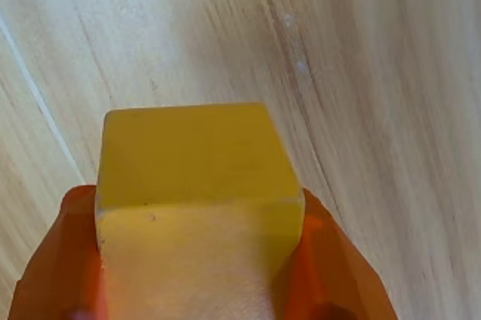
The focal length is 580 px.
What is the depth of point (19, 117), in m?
0.239
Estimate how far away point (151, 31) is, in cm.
21.5
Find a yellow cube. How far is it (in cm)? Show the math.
Pixel: (199, 202)
Edge pixels: (96, 231), (302, 221)
Span in the image = sqrt((302 - 96)^2 + (231 - 221)^2) = 206 px
Physical span: about 4.1 cm
Distance from the camera = focal length * physical span / span in the image = 580 * 4.1 / 206 = 11.5 cm
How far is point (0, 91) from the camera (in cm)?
23.4
